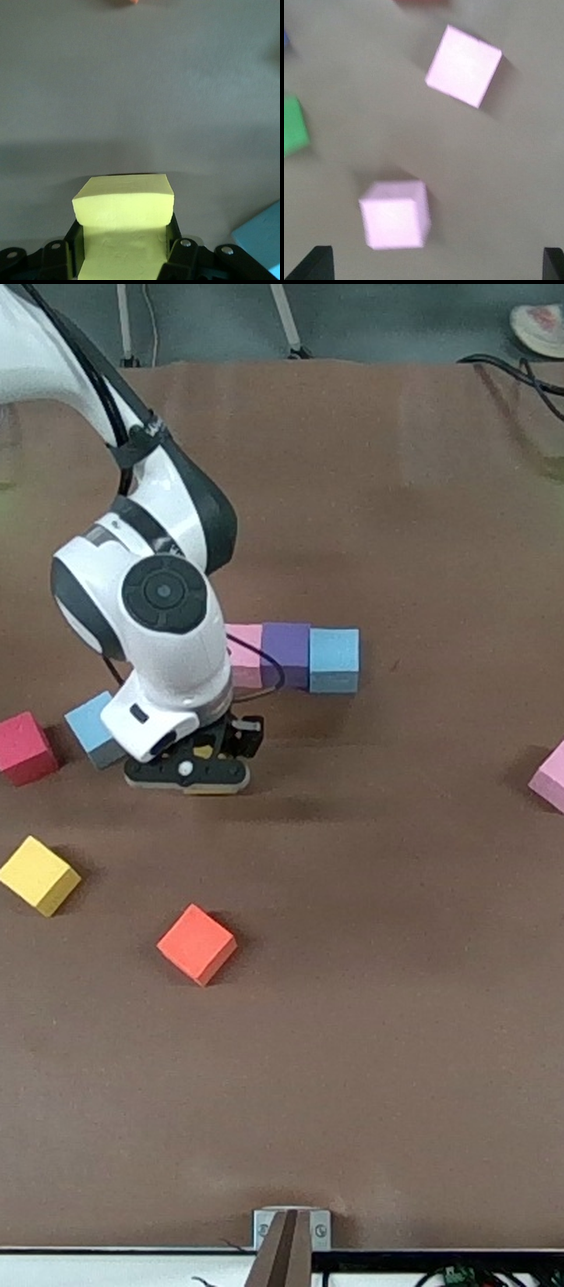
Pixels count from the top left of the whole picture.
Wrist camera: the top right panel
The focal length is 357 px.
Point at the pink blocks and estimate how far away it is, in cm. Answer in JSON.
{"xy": [395, 213], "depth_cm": 41.0}
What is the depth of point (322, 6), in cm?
42.3
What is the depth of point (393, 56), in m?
0.428
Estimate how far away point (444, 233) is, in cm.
47.7
